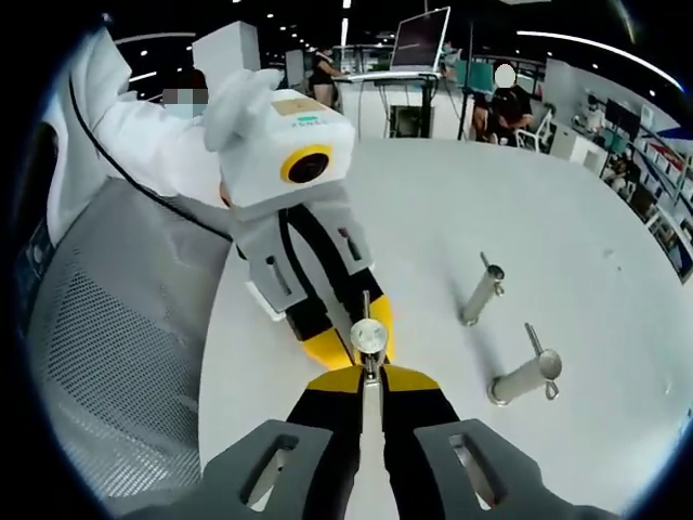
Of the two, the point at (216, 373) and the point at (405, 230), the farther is the point at (405, 230).
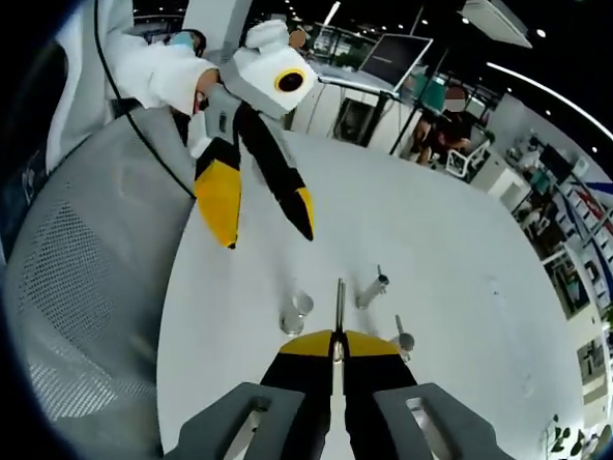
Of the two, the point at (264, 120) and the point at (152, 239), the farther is the point at (152, 239).
